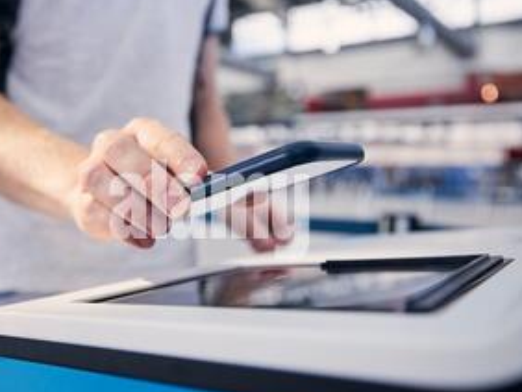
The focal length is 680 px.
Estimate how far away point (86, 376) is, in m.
0.45
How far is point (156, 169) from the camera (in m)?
0.50
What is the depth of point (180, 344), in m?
0.40
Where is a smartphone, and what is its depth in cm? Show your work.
Position in the image: (273, 172)
Edges: (191, 196), (360, 147)
Apparent span = sqrt((360 - 191)^2 + (196 - 147)^2) = 176 px
Real span ≈ 12.0 cm
Distance from the camera = focal length * real span / apparent span = 680 * 12.0 / 176 = 46.4 cm
